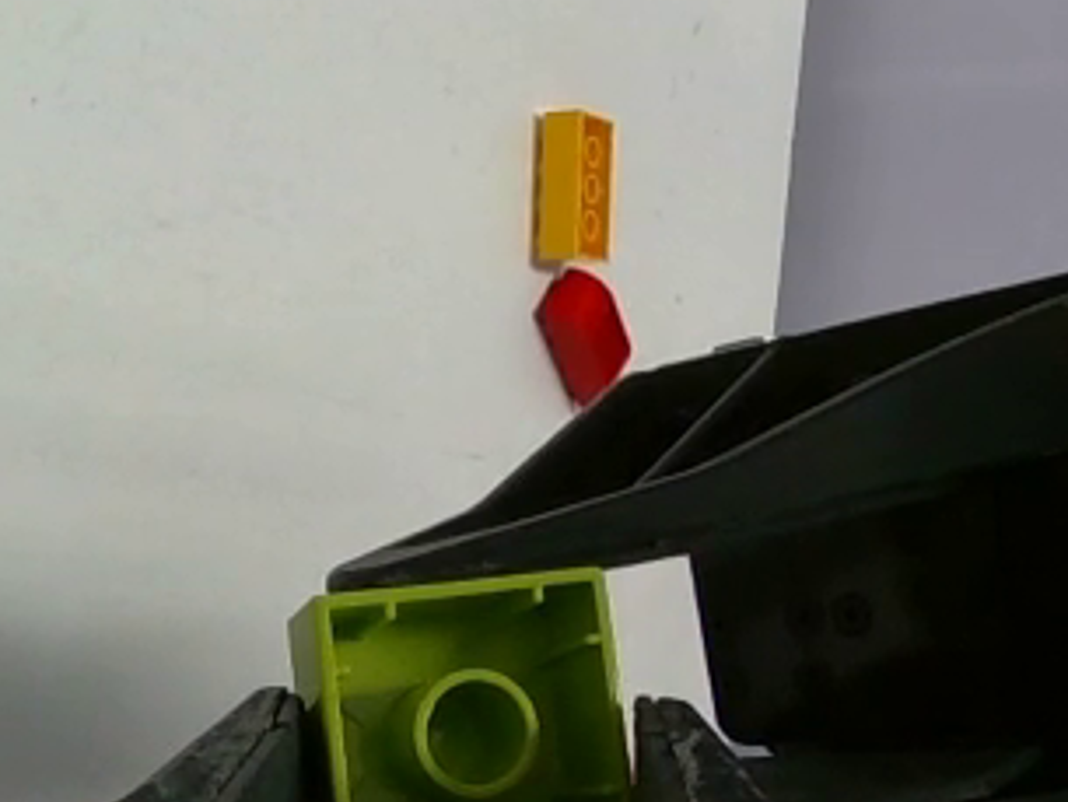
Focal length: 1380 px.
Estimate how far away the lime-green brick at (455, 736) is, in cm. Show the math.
Physical span ≈ 3.2 cm
Endpoints: (316, 755), (621, 715)
Span in the image = √((621 - 316)² + (755 - 715)²) = 308 px
Distance = focal length × physical span / span in the image = 1380 × 3.2 / 308 = 14.3 cm
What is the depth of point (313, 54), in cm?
47.0
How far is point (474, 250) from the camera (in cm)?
57.0
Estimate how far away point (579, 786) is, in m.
0.15
